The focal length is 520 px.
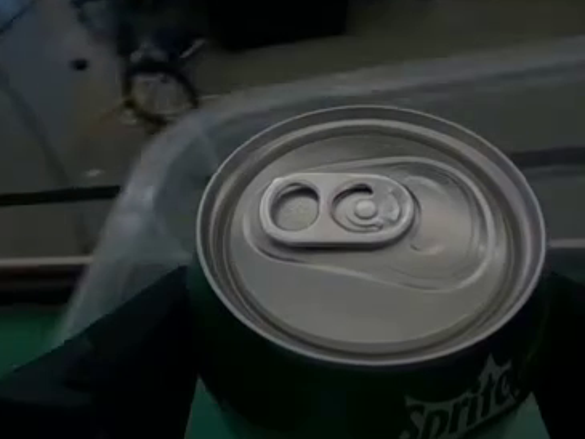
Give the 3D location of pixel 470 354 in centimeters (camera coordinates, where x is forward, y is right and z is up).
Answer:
(7.0, 2.4, -1.8)

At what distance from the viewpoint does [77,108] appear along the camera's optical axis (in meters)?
2.412

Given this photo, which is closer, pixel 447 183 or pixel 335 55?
pixel 447 183

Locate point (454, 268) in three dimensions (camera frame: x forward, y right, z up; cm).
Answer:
(7.7, 2.4, -0.7)

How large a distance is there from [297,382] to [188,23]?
2.846m

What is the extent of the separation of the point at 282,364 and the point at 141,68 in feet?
7.672

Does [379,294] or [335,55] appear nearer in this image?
[379,294]

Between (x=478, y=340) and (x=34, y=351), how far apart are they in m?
0.307

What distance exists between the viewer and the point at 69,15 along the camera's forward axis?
3376 millimetres

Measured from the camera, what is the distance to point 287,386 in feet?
0.243

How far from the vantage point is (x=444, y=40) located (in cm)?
208.2

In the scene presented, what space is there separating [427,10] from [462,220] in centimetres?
248.2

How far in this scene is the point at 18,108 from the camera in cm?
258.0

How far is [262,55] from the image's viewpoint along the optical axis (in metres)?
2.384

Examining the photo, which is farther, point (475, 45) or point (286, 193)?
point (475, 45)

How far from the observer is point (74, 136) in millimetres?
2239

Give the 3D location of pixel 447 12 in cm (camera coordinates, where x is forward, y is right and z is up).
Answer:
(224.9, 68.2, 91.0)

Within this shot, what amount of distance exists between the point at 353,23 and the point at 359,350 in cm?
251.4

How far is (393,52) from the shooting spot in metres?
2.119

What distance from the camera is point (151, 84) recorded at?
226.2cm

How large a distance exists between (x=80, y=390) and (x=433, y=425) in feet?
0.153
